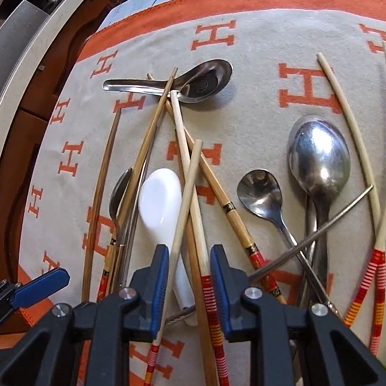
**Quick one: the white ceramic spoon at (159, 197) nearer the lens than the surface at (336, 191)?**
no

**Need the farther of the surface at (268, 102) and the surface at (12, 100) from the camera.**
the surface at (12, 100)

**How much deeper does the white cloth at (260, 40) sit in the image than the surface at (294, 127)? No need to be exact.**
1 inch

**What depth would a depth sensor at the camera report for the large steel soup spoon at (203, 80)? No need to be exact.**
7 inches

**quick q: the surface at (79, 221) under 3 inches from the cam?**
no

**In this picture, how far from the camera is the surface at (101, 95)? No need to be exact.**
10 inches

